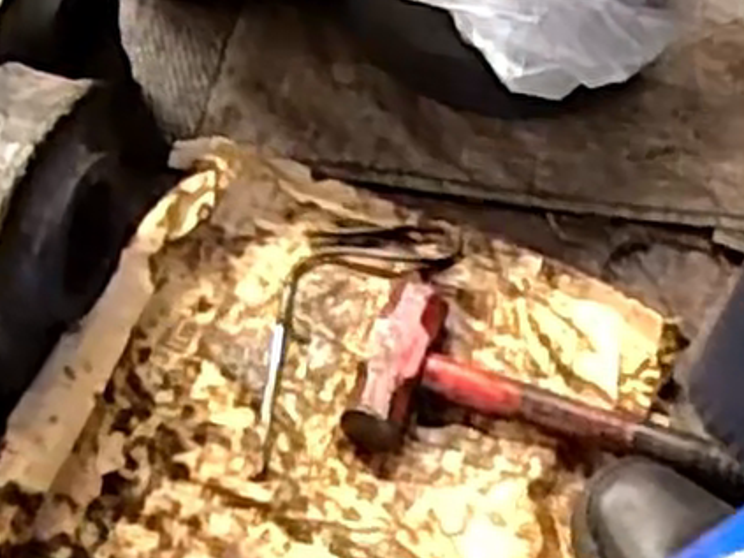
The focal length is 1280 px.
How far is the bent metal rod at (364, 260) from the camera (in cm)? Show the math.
Edge pixels: (453, 249), (253, 479)
Real size ≈ 20.8 cm
Size in the image = √((453 − 253)² + (479 − 249)²) = 305 px
Depth = focal length × real size / size in the image = 1280 × 20.8 / 305 = 87.3 cm
